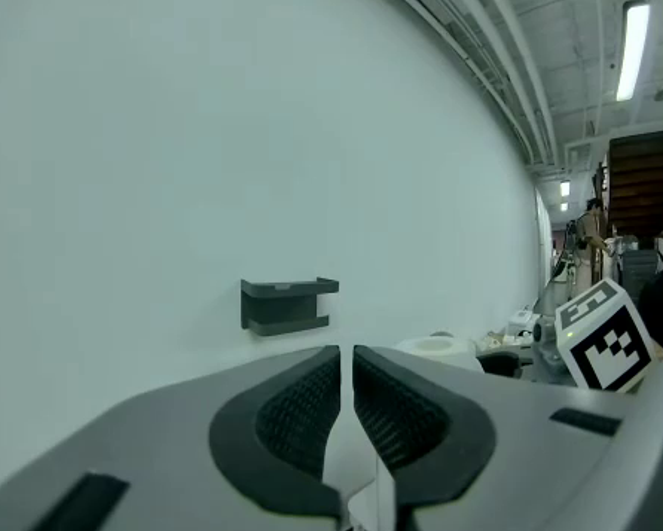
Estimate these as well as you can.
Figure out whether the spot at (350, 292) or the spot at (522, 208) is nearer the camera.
the spot at (350, 292)
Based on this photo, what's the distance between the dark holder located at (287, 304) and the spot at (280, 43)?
65.7 cm
